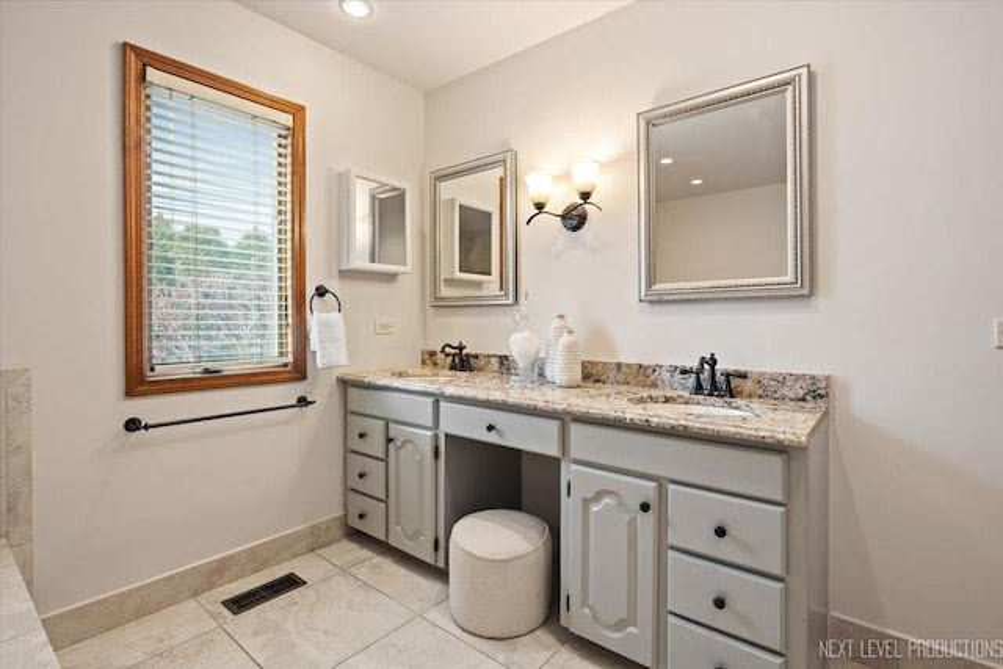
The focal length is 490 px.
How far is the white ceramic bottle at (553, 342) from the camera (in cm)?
231.4
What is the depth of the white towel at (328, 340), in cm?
243.2
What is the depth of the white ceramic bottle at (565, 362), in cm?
218.8
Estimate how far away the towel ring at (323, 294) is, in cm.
253.5
